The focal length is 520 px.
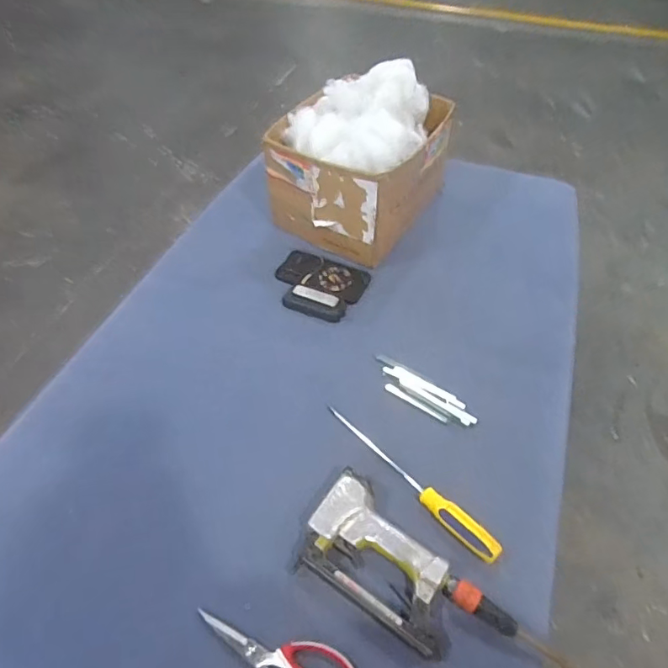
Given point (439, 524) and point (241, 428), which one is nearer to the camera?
point (439, 524)

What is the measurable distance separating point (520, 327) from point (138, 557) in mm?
642

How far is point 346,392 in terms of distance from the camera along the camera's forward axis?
30.78 inches

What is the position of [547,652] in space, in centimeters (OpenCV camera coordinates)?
(23.3, 34.8, 56.6)

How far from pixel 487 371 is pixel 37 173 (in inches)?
95.33

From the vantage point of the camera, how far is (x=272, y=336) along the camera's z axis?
2.780 ft

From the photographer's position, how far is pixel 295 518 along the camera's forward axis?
66.9 centimetres

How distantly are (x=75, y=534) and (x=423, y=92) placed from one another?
86.6 centimetres

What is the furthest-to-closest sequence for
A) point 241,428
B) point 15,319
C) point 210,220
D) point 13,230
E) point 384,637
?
point 13,230 > point 15,319 > point 210,220 > point 241,428 > point 384,637

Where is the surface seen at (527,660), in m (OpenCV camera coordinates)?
(0.208, 0.351, 0.558)

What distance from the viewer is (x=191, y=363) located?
81.8cm

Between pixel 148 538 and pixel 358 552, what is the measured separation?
264 millimetres

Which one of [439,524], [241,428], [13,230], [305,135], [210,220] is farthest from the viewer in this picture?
[13,230]

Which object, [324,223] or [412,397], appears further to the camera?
[324,223]

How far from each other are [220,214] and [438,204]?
0.449 meters

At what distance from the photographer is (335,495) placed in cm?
64.5

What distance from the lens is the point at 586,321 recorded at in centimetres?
174.8

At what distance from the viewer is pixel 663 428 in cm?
154.7

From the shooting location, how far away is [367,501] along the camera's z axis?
650 millimetres

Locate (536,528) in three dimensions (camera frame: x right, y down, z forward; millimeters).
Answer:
(260, 251, 666)

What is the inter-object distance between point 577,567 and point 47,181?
8.422 ft

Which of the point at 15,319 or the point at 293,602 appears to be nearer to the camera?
the point at 293,602

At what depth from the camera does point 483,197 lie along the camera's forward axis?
1.031m
